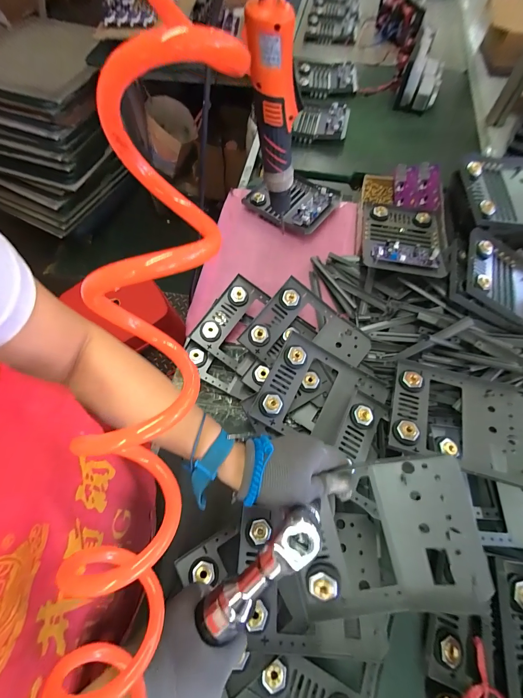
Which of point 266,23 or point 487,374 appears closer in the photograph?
point 266,23

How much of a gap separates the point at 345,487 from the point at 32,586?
26.8 cm

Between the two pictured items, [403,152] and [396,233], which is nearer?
[396,233]

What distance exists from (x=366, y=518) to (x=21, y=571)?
16.06 inches

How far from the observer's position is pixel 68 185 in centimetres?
140.6

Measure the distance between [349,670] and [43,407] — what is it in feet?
1.547

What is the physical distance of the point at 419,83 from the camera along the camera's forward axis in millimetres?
827

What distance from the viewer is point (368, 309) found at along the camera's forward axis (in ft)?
1.993

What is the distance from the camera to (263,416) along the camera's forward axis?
464 millimetres

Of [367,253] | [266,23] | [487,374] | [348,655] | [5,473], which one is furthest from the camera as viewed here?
[367,253]

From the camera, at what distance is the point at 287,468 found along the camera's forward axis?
0.311 m

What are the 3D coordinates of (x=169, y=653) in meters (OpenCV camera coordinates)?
(-0.077, 0.256, 0.263)

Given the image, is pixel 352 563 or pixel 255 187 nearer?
pixel 352 563

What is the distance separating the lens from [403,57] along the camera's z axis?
861mm

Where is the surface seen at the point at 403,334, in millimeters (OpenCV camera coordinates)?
(251, -25, 553)

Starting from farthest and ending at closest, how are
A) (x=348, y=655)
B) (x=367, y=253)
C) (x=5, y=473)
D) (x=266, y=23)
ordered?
(x=367, y=253) > (x=348, y=655) > (x=266, y=23) > (x=5, y=473)

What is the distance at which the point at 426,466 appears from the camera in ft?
1.041

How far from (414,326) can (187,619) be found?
52.1 centimetres

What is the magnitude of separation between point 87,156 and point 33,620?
5.486 ft

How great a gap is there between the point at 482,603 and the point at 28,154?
6.443ft

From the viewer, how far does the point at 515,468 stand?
419 millimetres

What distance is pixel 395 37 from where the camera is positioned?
39.52 inches

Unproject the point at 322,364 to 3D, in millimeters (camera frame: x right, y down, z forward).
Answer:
(101, 26, 520)
